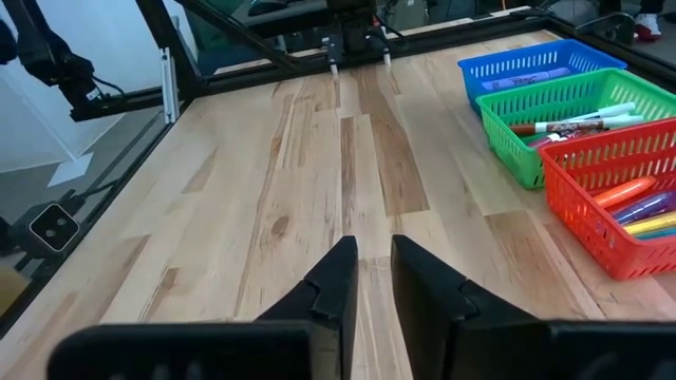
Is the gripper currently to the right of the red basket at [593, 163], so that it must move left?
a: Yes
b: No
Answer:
b
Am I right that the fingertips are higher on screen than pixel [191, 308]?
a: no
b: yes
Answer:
b
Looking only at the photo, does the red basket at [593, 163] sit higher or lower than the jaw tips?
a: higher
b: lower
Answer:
a
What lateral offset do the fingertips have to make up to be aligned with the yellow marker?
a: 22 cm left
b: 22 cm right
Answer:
b
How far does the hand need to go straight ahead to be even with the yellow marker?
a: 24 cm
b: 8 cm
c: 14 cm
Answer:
c
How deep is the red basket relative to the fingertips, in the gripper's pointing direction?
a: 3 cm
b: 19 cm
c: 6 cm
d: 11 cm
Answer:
b
